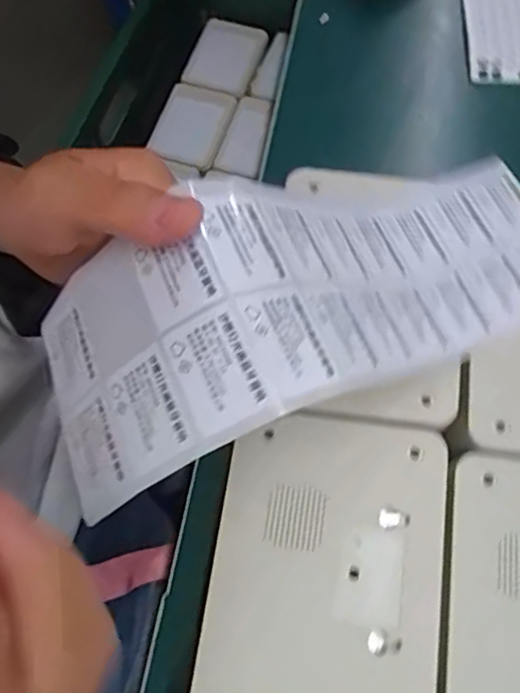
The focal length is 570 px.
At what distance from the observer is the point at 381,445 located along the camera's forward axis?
27.2 centimetres

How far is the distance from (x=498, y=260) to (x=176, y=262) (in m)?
0.179

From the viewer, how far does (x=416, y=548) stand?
0.255m

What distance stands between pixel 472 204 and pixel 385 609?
0.214m

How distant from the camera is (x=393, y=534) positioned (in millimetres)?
258

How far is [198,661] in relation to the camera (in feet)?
0.815

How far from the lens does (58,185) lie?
0.705 ft

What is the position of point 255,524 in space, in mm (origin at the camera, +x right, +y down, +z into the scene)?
(-2, 83, 264)

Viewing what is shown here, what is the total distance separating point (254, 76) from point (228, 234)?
2.509 ft

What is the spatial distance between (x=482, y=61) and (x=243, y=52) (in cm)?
57.9

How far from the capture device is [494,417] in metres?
0.270

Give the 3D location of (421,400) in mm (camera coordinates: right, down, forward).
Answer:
(80, 27, 276)

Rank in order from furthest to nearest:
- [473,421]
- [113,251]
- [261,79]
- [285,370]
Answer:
[261,79] > [473,421] > [113,251] > [285,370]

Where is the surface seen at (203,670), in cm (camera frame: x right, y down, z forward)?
(-2.4, 14.0, 24.7)

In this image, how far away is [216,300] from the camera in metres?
0.206

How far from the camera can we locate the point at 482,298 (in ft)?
0.945

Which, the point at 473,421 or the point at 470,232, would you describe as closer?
the point at 473,421

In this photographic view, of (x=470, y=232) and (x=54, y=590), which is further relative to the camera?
(x=470, y=232)

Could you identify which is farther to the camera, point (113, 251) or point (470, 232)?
point (470, 232)

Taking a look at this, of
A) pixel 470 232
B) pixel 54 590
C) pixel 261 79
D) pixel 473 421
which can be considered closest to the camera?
pixel 54 590

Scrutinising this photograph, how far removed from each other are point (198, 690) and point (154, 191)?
8.12 inches

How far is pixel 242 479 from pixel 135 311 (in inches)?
3.94

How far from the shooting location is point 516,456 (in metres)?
0.264
